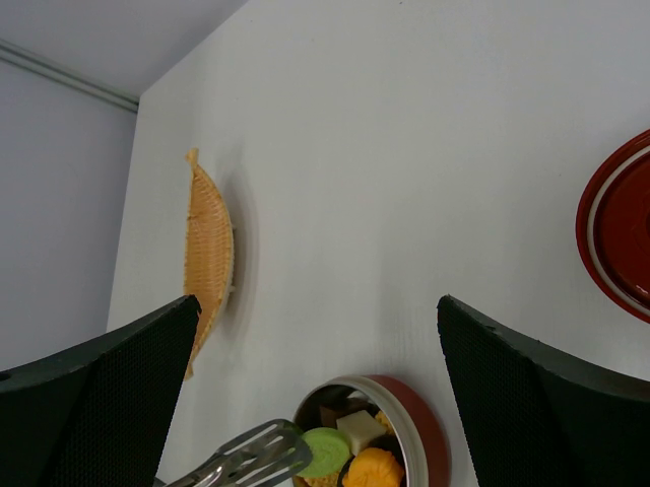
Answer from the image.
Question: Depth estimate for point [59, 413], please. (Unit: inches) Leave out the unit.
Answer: 2.8

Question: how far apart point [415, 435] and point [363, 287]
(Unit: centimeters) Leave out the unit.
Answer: 13.5

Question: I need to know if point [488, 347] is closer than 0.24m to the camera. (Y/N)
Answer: Y

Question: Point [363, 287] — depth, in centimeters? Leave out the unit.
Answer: 35.5

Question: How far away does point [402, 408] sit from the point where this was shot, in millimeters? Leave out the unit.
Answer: 265

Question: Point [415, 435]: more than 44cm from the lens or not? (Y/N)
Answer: N

